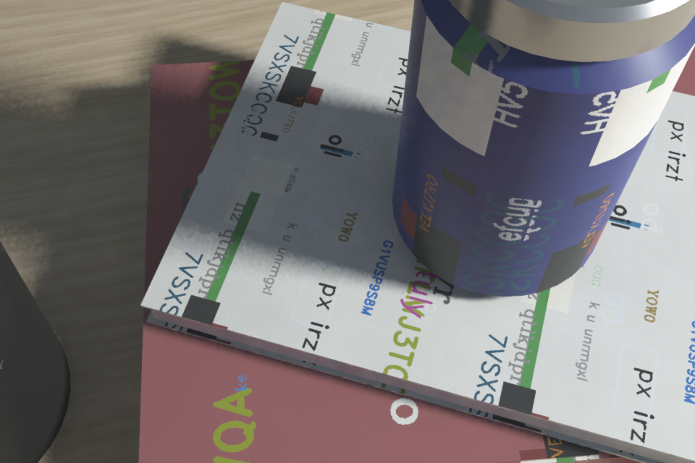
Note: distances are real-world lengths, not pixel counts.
Distance from the point at column 619, row 226 to the point at column 496, row 452? -> approximately 83 millimetres
Estimate the distance between the camera and the point at column 289, row 181. -> approximately 297 millimetres
Is the point at column 449, row 99 more distant from the camera than 100 millimetres? (Y/N) -> Y
Taking the point at column 612, row 86 as the reference, how far behind it is the point at column 635, row 181 in depth? -> approximately 108 millimetres
please estimate depth for the point at column 579, row 347 -> approximately 268 millimetres
